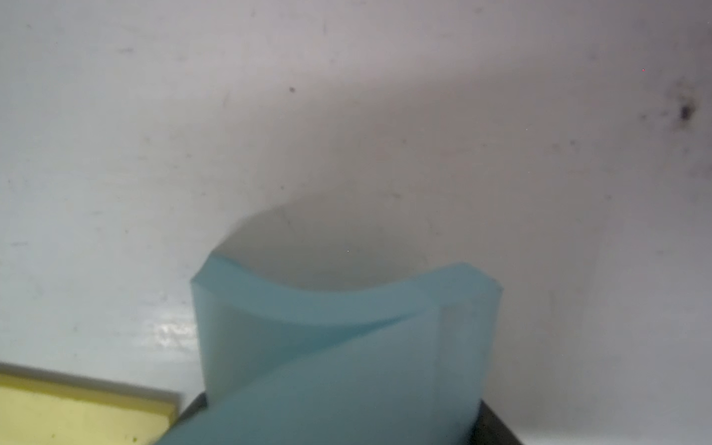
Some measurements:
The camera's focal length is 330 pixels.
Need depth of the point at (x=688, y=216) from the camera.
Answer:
Roughly 9.2 cm from the viewpoint.
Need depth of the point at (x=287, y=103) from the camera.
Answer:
Roughly 8.0 cm from the viewpoint.
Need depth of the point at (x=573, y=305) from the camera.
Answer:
Roughly 9.6 cm from the viewpoint.
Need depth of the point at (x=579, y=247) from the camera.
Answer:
Roughly 9.3 cm from the viewpoint.
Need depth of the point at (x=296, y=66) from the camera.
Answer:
Roughly 7.8 cm from the viewpoint.
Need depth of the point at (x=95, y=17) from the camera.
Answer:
Roughly 7.2 cm from the viewpoint.
